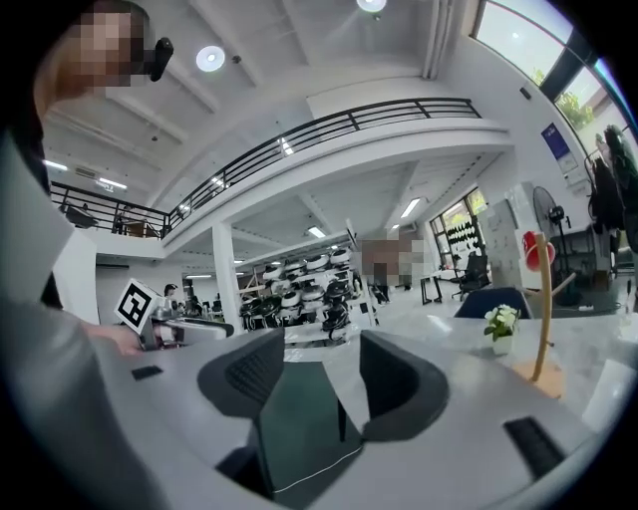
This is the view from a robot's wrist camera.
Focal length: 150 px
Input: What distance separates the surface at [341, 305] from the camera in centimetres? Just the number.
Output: 170
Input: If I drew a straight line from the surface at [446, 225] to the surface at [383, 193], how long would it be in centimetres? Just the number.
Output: 296
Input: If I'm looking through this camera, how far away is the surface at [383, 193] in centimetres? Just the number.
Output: 319
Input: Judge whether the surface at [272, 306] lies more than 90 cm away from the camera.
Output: yes
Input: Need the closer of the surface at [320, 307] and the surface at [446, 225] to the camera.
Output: surface at [320, 307]
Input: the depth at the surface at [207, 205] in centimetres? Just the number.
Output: 229
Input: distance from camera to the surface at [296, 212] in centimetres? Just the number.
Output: 326
